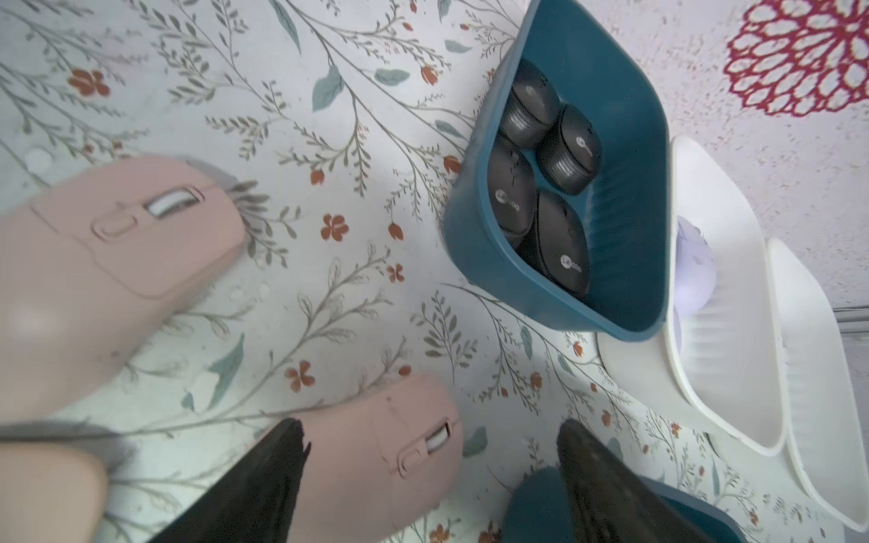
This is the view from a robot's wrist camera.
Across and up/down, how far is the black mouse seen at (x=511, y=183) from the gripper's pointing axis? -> right: 5.9 centimeters, up: 3.8 centimeters
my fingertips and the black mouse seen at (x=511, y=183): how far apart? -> 18.2 centimeters
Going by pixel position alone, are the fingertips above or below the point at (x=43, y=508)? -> above
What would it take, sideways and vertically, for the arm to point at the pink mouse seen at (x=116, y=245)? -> left: 11.7 centimeters, up: 4.4 centimeters
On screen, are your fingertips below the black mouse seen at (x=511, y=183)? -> yes
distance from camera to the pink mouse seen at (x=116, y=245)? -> 11.2 centimeters
